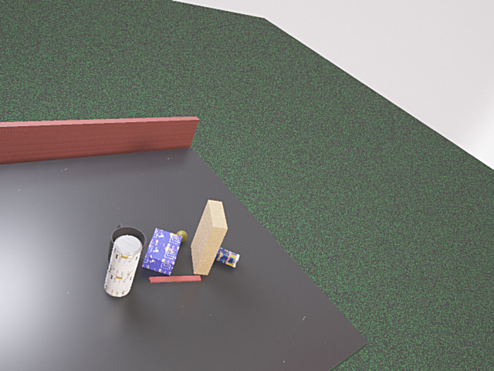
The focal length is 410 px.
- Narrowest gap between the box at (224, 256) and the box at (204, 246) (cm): 1.0
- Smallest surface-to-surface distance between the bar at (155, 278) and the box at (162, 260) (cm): 0.7
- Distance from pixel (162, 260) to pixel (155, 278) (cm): 4.4
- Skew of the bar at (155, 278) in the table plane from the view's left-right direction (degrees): 20
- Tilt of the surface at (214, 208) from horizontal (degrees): 0
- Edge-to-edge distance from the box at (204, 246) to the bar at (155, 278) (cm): 0.7
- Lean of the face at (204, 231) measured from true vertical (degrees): 0
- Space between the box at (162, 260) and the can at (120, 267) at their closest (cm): 5.6
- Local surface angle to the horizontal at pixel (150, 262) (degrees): 90
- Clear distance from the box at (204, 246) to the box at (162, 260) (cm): 3.3
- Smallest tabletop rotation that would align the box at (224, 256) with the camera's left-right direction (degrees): 10
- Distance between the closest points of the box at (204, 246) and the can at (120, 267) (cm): 15.7
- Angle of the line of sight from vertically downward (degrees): 58
